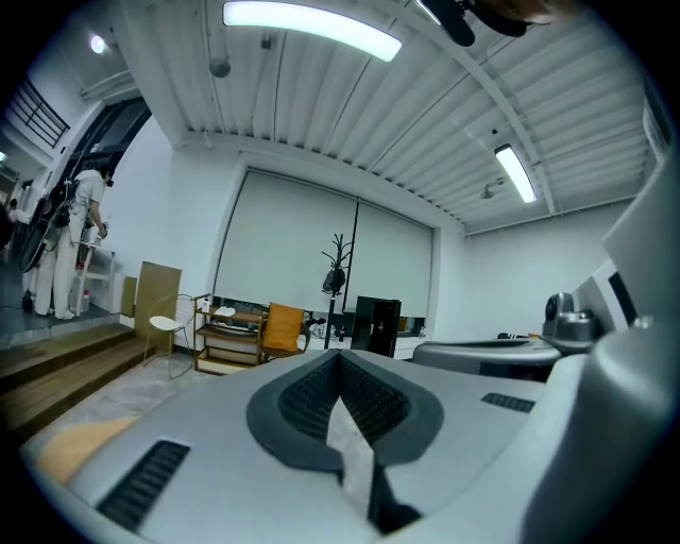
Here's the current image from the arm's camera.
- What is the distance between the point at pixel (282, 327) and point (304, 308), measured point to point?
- Approx. 0.49 m.
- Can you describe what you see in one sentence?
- I see a white room with a corrugated ceiling, strip lights, large covered windows, a coat stand, some chairs and a wooden cart, with people standing on a raised area to the left and my gripper in the foreground.
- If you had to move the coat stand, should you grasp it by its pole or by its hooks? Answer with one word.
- Pole
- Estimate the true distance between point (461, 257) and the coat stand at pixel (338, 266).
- Approx. 2.97 m.
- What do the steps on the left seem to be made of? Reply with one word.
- Wood
